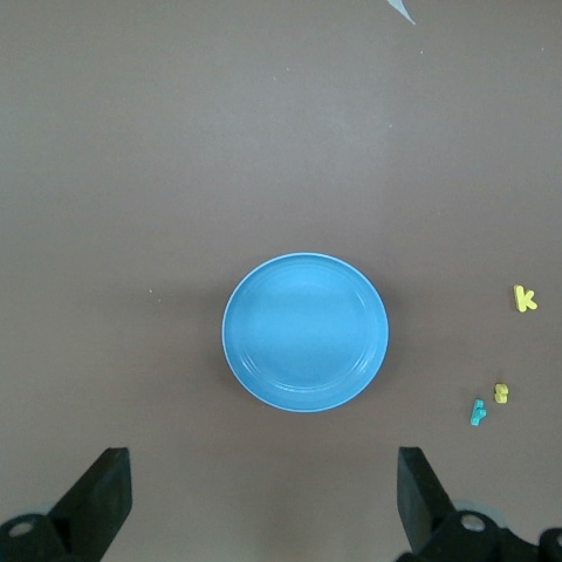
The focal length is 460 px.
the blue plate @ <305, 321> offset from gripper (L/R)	Right 2.3 cm
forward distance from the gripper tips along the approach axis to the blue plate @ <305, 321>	39.2 cm
